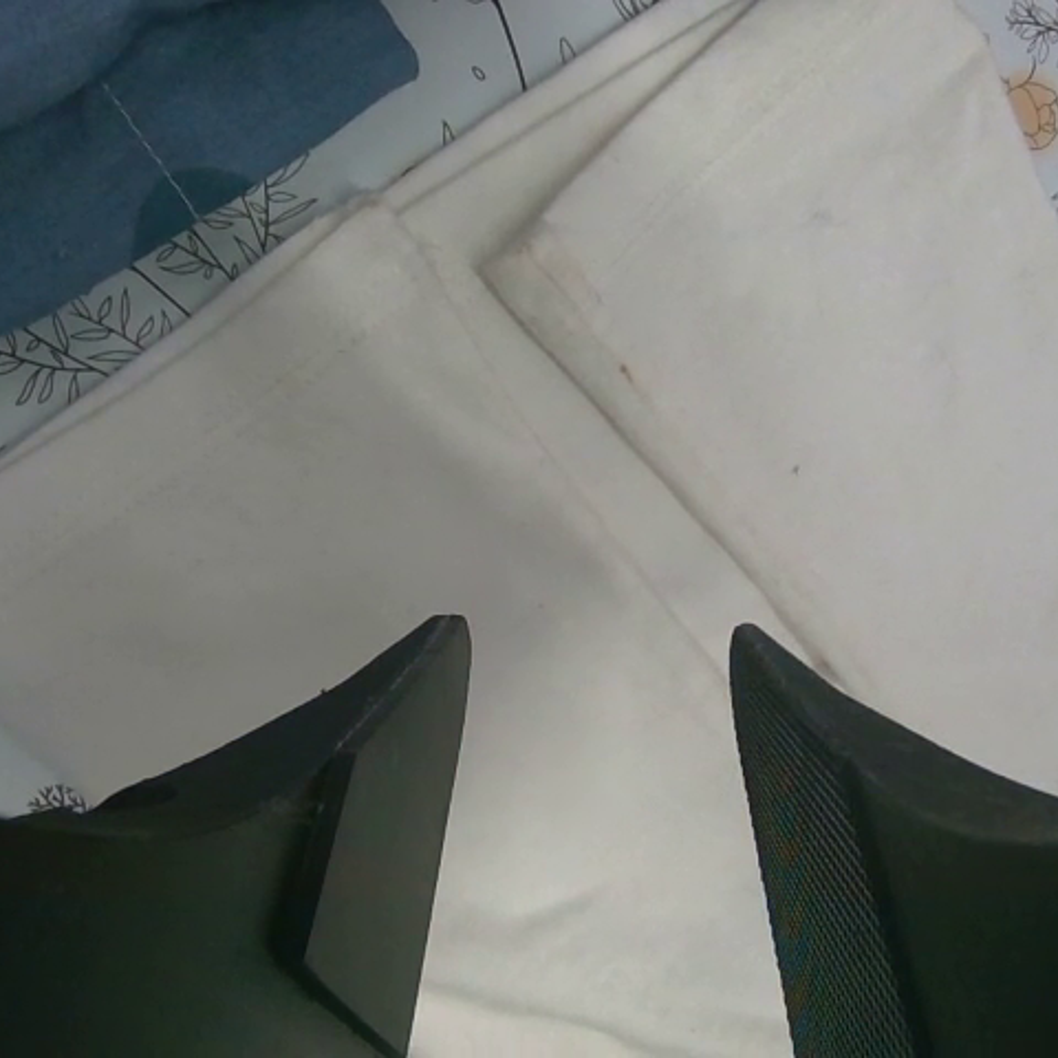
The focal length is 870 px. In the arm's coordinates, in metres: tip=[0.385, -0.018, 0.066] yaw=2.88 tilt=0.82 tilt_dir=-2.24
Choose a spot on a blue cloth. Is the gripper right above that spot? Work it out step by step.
Blue cloth: pixel (223, 89)
Spot straight below the gripper: (511, 591)
Error right in the picture ~ -0.055 m
Error up in the picture ~ 0.092 m
Picture right, in the arm's axes = (cos(yaw), sin(yaw)) = (cos(2.88), sin(2.88)) = (-0.966, 0.259)
Picture up, in the arm's axes = (-sin(yaw), cos(yaw)) = (-0.259, -0.966)
Move = error right * picture right + error up * picture up = -0.055 * (-0.966, 0.259) + 0.092 * (-0.259, -0.966) = (0.029, -0.103) m
Target = tip + move = (0.385, -0.018) + (0.029, -0.103) = (0.414, -0.121) m
Distance to move = sqrt(0.029**2 + (-0.103)**2) = 0.107 m
Lined up (within 0.02 m)? 0.107 >= 0.02, so no
